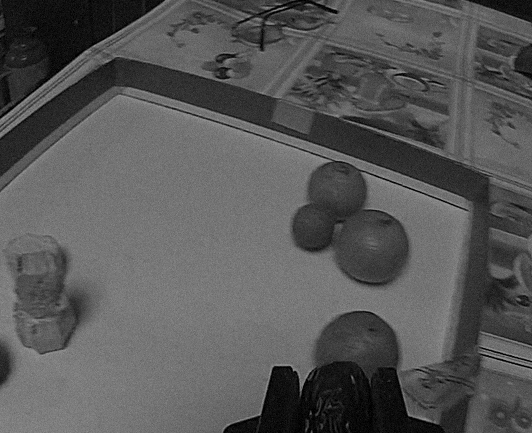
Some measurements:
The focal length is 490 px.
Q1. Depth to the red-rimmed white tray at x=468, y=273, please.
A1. Roughly 0.226 m

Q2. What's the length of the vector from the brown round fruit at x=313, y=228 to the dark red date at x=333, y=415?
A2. Roughly 0.130 m

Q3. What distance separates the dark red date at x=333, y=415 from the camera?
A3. Roughly 0.102 m

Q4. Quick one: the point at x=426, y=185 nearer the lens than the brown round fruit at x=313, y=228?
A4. No

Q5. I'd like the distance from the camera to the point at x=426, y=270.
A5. Roughly 0.239 m

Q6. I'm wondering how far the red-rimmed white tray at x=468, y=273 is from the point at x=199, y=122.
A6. Roughly 0.186 m

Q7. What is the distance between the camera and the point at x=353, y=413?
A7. Roughly 0.102 m

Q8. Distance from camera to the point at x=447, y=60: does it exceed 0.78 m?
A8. No

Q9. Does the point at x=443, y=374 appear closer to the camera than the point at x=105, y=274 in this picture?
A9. Yes

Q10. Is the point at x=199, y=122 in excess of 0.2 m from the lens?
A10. Yes

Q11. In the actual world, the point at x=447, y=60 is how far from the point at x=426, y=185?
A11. Roughly 0.228 m

